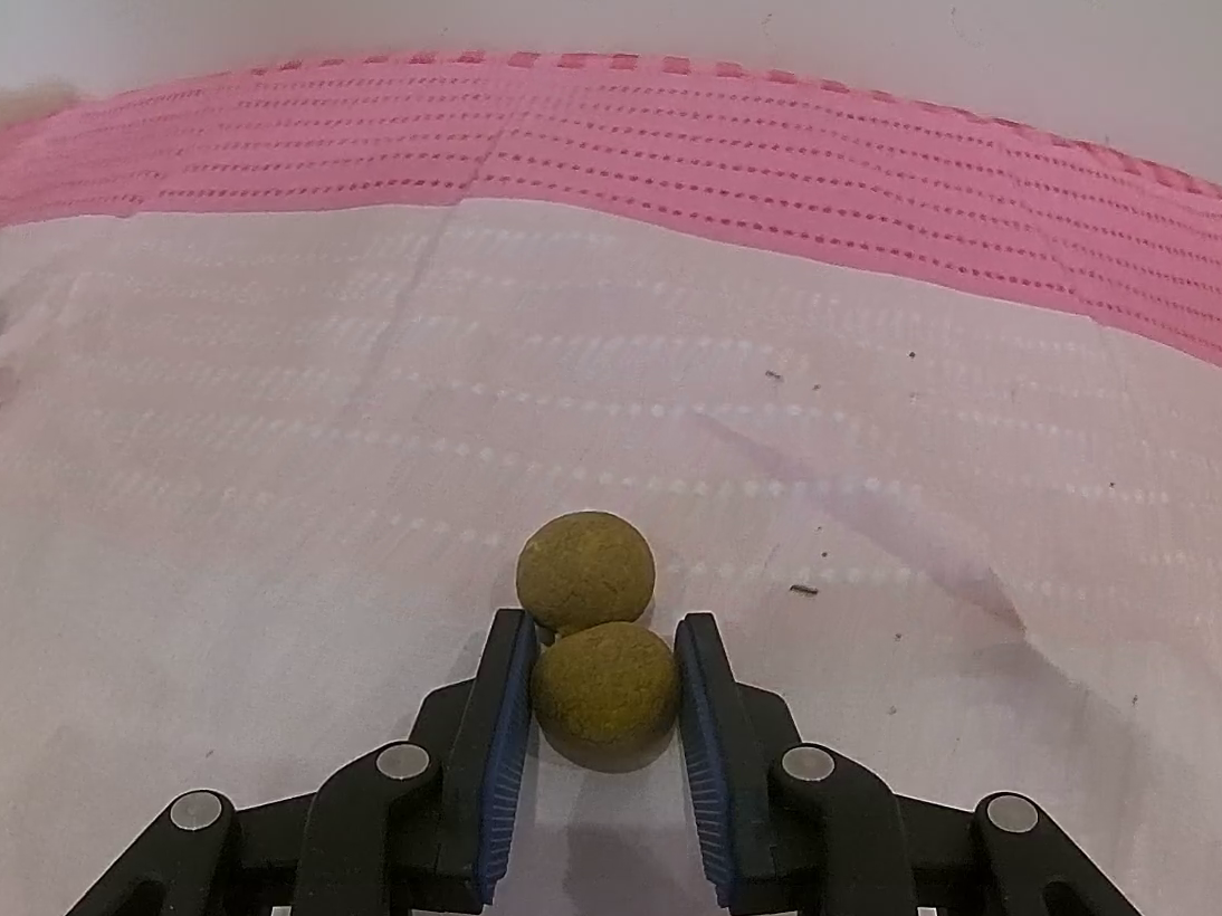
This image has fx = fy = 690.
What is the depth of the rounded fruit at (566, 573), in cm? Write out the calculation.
True span ≈ 2.5 cm
Edge pixels: (516, 583), (652, 558)
Apparent span = √((652 − 516)² + (583 − 558)²) = 138 px
Distance from the camera = focal length × true span ÷ apparent span = 690 × 2.5 ÷ 138 = 12.5 cm
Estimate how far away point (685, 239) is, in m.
0.210
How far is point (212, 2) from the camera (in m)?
0.282
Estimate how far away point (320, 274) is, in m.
0.196
